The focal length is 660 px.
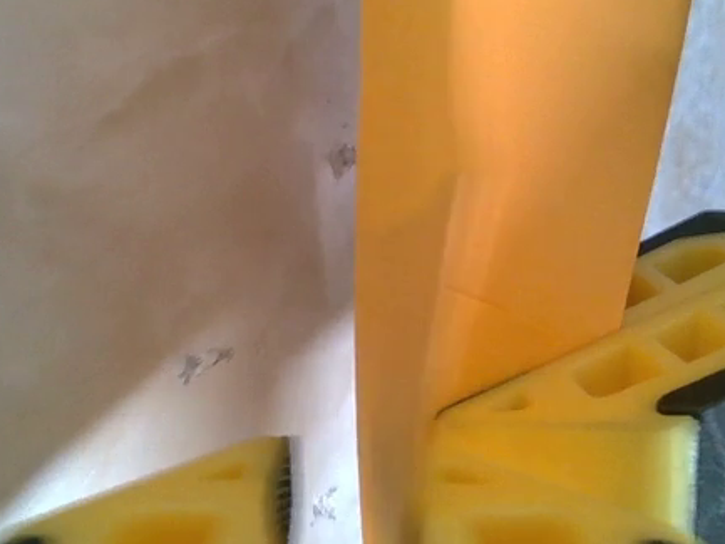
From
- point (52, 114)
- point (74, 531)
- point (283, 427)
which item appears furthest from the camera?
point (283, 427)

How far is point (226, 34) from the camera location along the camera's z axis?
4.38 inches

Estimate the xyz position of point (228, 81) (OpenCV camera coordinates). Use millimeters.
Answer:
(-24, -34, 113)

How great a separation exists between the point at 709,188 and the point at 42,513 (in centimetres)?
44.9

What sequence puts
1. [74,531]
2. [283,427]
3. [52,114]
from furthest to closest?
[283,427], [52,114], [74,531]

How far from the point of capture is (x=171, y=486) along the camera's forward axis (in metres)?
0.08

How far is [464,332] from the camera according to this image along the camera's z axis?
98 mm

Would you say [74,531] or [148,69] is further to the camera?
[148,69]

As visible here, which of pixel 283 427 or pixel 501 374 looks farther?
pixel 283 427

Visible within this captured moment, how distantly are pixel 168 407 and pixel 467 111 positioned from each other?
0.07m

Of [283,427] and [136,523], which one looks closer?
[136,523]

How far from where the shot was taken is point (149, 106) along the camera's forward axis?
102 mm

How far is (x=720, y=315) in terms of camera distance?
9.7cm

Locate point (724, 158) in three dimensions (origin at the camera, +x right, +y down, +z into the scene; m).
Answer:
(0.255, -0.081, 0.466)

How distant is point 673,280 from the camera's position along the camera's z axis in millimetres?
119

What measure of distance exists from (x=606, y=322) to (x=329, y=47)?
75 mm

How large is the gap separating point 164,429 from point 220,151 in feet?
0.16

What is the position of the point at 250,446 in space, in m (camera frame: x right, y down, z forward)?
(-0.015, 0.023, 0.088)

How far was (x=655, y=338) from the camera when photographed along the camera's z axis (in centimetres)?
10.0

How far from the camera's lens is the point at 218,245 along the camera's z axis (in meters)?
0.12

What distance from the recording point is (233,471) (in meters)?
0.08

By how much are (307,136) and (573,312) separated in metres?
0.06

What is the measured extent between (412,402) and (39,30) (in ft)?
0.24
